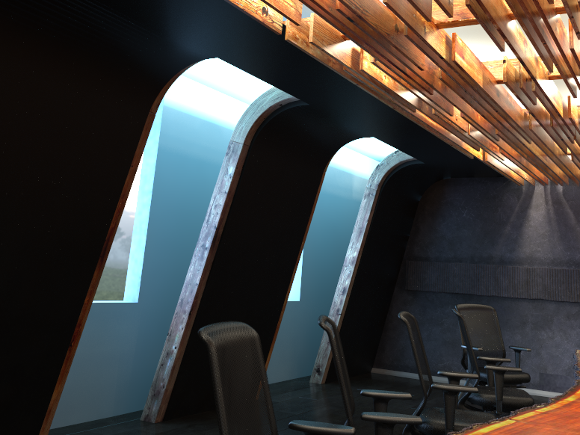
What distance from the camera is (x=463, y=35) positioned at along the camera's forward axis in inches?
218

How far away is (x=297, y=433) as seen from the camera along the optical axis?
6573 millimetres

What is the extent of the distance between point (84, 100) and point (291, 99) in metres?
2.18

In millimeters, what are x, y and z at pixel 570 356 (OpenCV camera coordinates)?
(3889, 1896, 9395)

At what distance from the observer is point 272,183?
7090 millimetres

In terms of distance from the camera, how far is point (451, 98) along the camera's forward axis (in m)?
5.33

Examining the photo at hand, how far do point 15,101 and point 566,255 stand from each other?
7860 mm

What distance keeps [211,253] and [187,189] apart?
1.29 metres

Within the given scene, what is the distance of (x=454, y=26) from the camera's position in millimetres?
4148

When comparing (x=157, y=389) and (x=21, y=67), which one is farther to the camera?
(x=157, y=389)

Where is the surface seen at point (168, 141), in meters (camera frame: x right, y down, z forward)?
(-1.35, -0.84, 7.34)

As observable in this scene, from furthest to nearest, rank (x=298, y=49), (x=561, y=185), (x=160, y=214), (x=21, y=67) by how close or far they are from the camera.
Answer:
(x=561, y=185)
(x=160, y=214)
(x=298, y=49)
(x=21, y=67)

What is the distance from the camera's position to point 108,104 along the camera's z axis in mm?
4971

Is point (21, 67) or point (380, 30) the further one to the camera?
point (21, 67)

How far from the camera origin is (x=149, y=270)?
7.19 meters

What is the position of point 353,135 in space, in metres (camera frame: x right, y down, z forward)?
(0.73, -0.94, 7.55)

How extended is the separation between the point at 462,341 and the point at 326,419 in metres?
1.66

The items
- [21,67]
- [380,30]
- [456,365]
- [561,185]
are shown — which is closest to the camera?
[380,30]

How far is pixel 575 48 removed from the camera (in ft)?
13.1

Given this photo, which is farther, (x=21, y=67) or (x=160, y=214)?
(x=160, y=214)

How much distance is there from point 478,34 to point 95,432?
189 inches

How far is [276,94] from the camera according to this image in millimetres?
6382

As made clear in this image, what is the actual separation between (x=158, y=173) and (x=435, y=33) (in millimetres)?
3965
